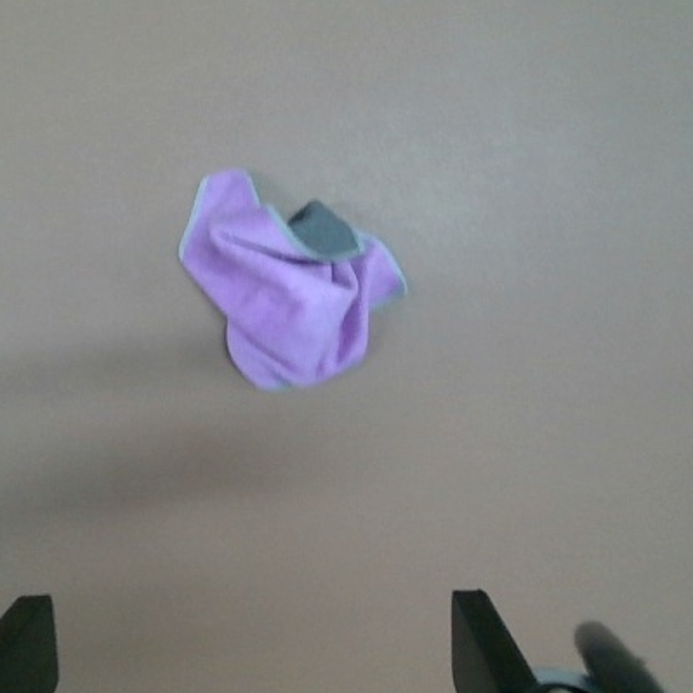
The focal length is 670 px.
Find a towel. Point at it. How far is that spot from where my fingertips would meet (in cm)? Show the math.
Where the fingertips would meet: pixel (255, 600), depth ≈ 16.4 cm
Towel: pixel (297, 283), depth ≈ 47.3 cm
Ahead = object depth - fingertip depth = 47.3 - 16.4 = 30.9 cm
Right of the fingertips ≈ 1.0 cm
Down from the fingertips ≈ -11.0 cm
Straight-line distance = sqrt(ahead^2 + right^2 + down^2) = sqrt(30.9^2 + 1.0^2 + (-11.0)^2) = 32.8 cm
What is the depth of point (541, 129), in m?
0.516
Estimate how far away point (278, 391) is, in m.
0.540
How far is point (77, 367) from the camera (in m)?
0.534
